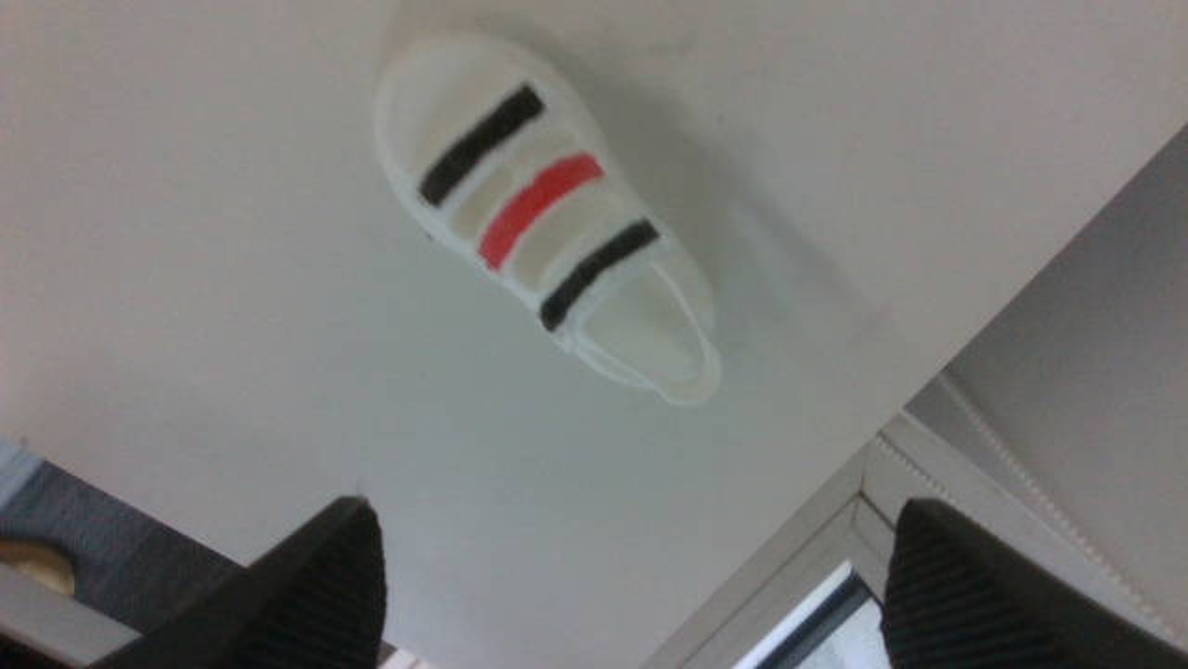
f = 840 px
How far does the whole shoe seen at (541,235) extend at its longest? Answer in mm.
About 133 millimetres
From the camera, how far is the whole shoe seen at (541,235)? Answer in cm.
About 22.1 centimetres
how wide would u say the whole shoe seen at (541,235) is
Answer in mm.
About 47 millimetres
